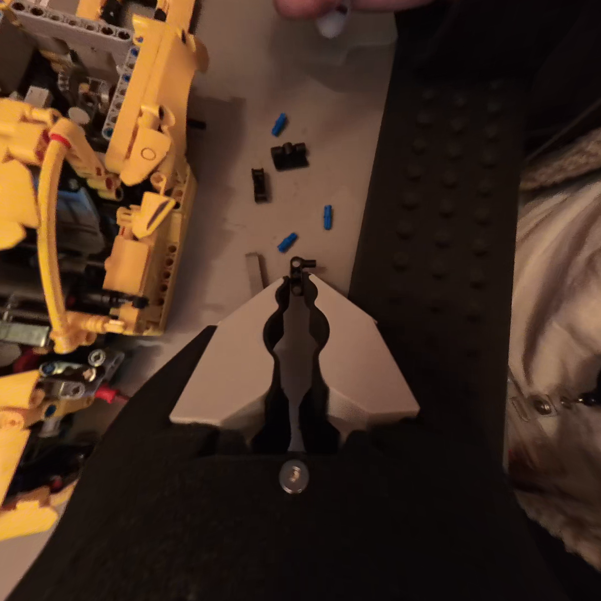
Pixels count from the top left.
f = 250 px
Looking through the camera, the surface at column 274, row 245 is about 17 cm away.
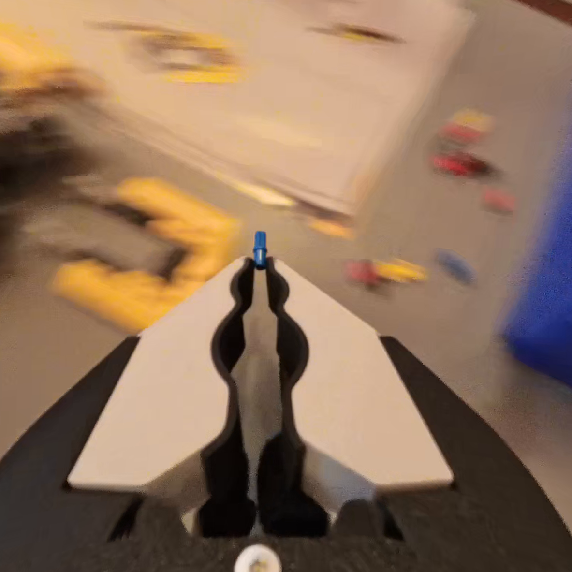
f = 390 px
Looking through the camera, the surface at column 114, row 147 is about 21 cm away.
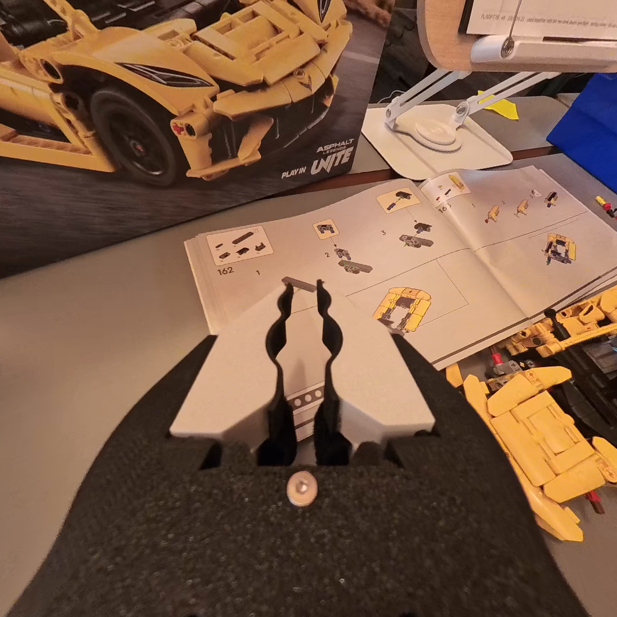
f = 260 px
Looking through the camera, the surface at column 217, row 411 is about 7 cm away.
